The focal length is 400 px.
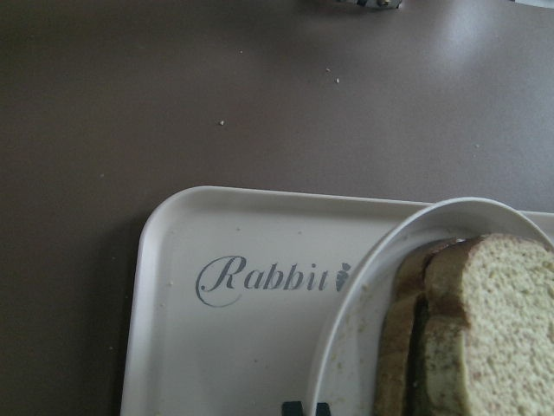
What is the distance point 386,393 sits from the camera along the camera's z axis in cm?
16.7

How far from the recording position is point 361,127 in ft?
0.891

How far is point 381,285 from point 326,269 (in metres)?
0.053

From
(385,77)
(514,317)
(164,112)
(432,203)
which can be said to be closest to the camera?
(514,317)

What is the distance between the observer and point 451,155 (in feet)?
0.925

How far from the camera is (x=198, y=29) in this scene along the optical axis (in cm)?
26.7

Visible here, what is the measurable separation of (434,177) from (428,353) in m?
0.146

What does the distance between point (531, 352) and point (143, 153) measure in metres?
0.211

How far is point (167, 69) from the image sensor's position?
0.252 meters

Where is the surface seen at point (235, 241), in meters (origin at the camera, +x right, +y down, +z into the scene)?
(-0.023, 0.017, 0.225)

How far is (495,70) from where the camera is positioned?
0.319 meters

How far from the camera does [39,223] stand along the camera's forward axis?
20.7cm

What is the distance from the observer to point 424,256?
18.3 cm

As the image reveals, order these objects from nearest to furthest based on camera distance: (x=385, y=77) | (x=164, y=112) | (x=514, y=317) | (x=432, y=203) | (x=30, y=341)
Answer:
(x=514, y=317), (x=30, y=341), (x=164, y=112), (x=432, y=203), (x=385, y=77)

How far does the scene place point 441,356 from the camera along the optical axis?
0.505ft

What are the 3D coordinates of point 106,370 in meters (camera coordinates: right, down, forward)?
(-0.082, 0.077, 0.193)

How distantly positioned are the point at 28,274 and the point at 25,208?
3.5 centimetres

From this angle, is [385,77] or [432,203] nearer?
[432,203]

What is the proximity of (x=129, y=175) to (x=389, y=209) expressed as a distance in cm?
15.5

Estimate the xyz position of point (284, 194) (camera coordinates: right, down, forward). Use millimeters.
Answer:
(4, -9, 230)

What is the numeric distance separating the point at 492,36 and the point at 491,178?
13.2 cm

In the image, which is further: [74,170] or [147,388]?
[74,170]

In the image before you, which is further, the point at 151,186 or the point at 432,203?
the point at 432,203
